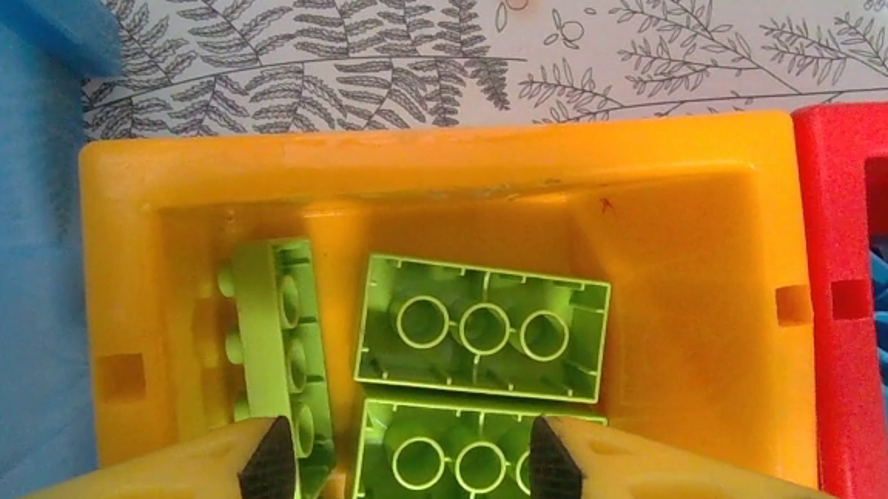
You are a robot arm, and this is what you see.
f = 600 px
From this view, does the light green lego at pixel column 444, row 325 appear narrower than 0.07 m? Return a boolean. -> True
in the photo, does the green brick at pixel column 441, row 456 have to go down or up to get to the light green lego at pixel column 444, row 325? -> Up
